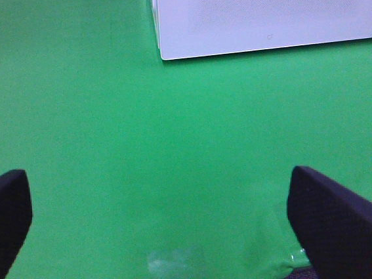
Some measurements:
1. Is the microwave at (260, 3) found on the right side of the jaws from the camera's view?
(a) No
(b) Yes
b
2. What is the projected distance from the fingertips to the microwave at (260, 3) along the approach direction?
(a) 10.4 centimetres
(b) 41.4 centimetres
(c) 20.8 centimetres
b
